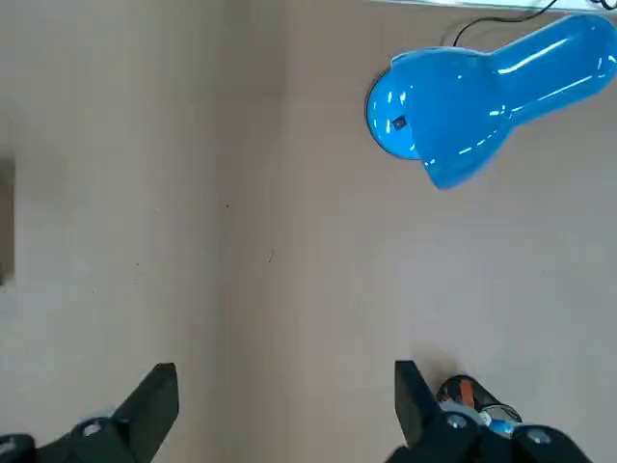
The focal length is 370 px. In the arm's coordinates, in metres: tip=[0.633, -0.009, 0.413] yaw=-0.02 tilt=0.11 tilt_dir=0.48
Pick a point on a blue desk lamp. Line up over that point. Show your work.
Blue desk lamp: at (446, 105)
Where the gripper would land: (278, 253)
Offset right in the picture ≈ 0.109 m
Offset up in the picture ≈ 0.133 m
Picture right, in the arm's axes = (cos(yaw), sin(yaw)) = (cos(-0.02), sin(-0.02)) = (1.000, -0.020)
Picture up, in the arm's axes = (-sin(yaw), cos(yaw)) = (0.020, 1.000)
Move = offset right * picture right + offset up * picture up = 0.109 * (1.000, -0.020) + 0.133 * (0.020, 1.000) = (0.112, 0.131) m
Goal = tip + move = (0.633, -0.009) + (0.112, 0.131) = (0.745, 0.122) m
Length of the move = sqrt(0.112^2 + 0.131^2) = 0.172 m
Lined up before the move (within 0.02 m)? 0.172 >= 0.02, so no
